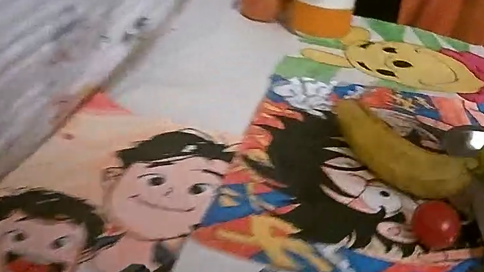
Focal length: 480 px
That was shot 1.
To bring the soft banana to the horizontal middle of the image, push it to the left.
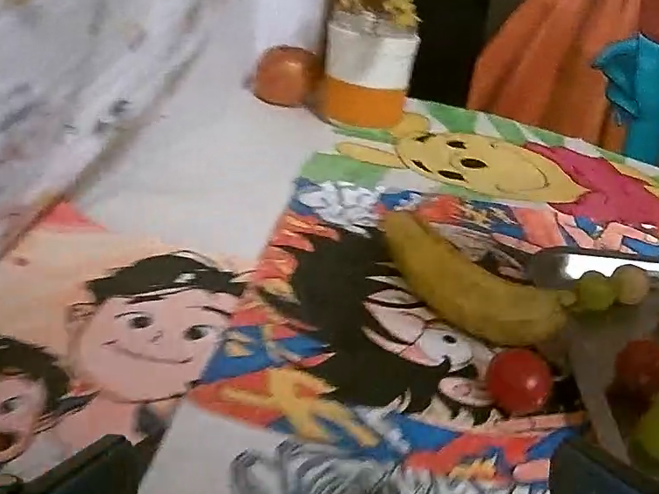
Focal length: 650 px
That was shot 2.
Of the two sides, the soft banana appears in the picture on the right.
